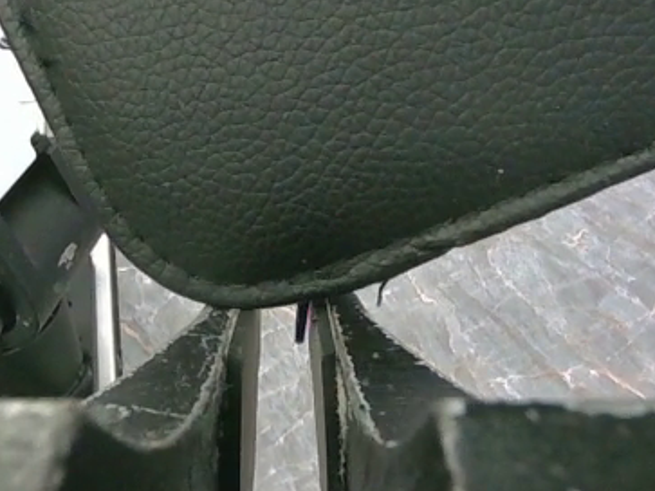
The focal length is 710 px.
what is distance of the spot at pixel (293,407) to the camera 38.8 centimetres
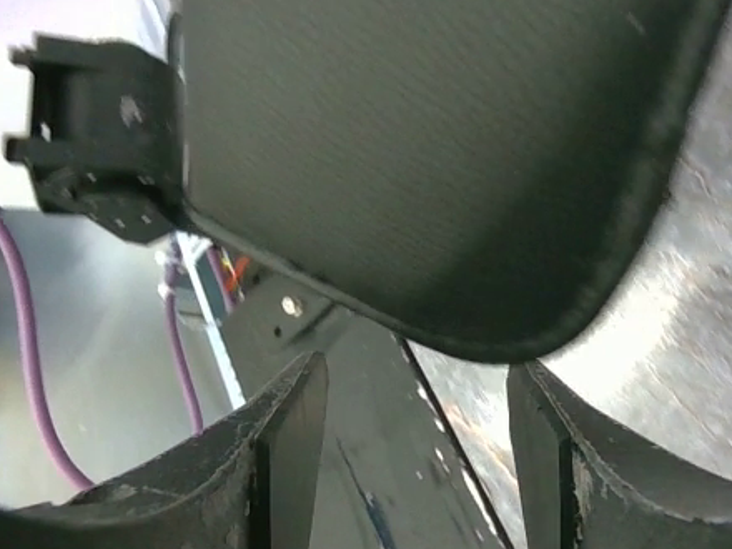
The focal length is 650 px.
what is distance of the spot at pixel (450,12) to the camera 8.4 centimetres
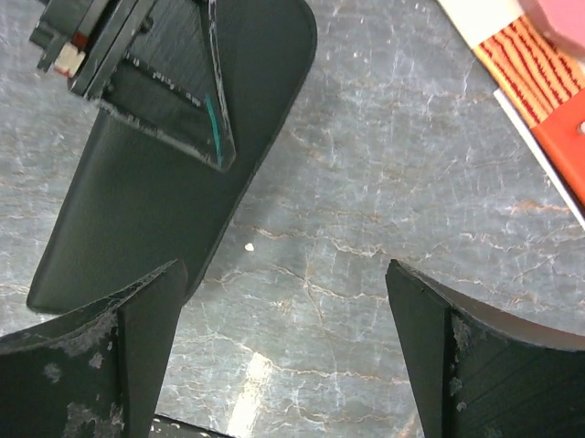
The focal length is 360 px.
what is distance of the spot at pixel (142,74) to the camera 15.8 centimetres
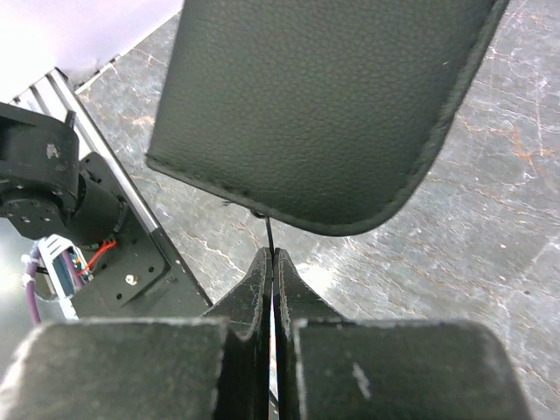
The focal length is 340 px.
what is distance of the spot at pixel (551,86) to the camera 31.7 centimetres
